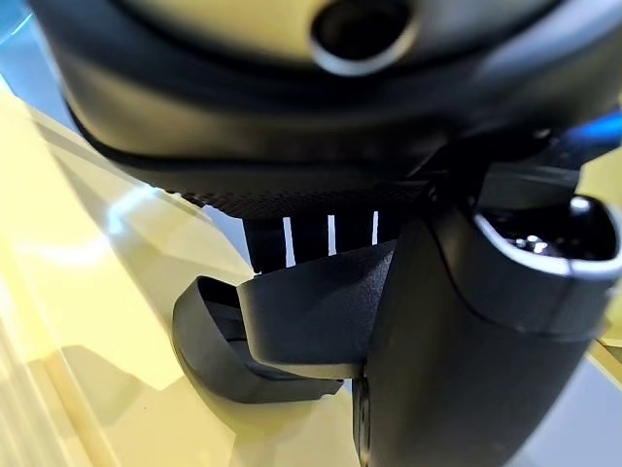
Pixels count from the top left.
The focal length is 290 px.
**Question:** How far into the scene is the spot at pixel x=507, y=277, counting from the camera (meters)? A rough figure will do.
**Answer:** 0.06 m

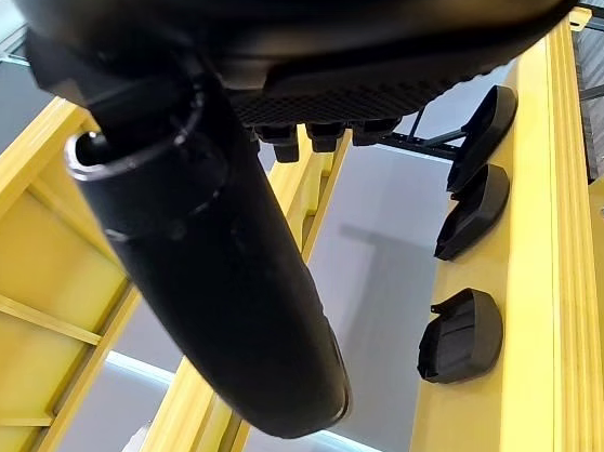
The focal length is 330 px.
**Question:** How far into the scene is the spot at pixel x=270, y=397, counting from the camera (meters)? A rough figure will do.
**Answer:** 0.08 m

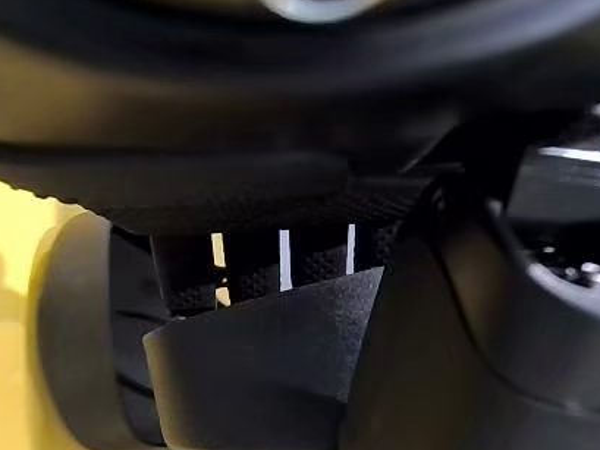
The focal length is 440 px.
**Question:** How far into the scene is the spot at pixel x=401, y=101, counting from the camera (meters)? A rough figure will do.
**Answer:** 0.06 m

